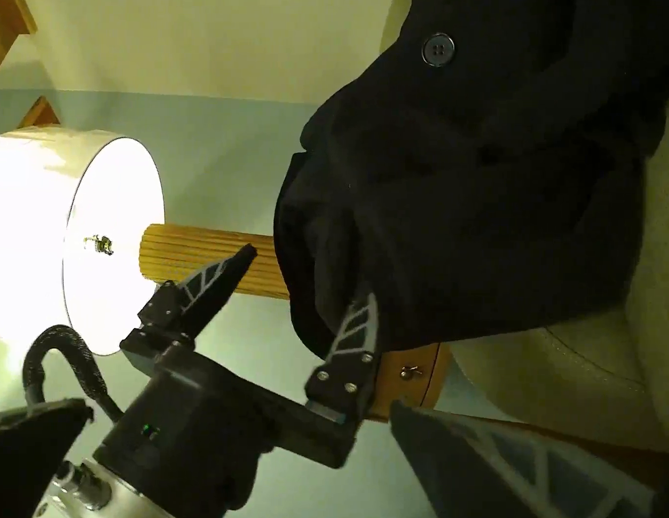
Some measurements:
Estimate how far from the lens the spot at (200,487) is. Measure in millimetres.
205
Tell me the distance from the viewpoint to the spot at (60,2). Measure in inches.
51.8
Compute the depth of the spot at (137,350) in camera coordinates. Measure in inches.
10.4
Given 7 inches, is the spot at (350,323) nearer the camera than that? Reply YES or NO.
NO.
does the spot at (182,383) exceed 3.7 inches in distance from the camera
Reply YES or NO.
YES.
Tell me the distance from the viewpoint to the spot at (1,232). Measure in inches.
27.8
